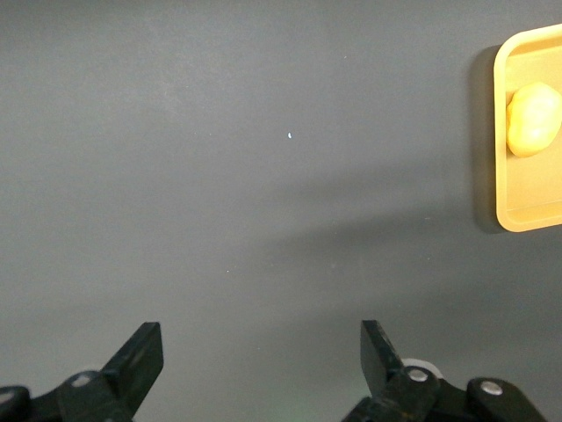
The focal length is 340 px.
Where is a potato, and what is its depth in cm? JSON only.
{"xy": [533, 119], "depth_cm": 42.5}
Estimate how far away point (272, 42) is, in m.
0.433
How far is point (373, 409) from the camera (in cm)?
8.4
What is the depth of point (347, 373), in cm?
57.9
